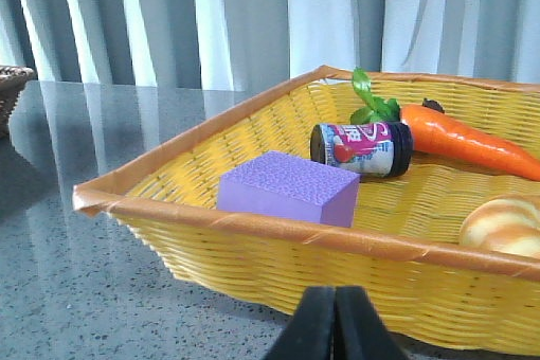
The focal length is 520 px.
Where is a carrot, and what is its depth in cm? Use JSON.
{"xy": [438, 135], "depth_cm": 46.1}
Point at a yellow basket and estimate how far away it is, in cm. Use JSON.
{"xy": [448, 294], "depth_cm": 23.9}
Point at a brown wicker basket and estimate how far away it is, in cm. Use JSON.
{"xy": [15, 83], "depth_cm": 54.3}
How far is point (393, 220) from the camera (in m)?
0.39
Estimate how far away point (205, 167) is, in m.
0.34
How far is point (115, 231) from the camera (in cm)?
38.2
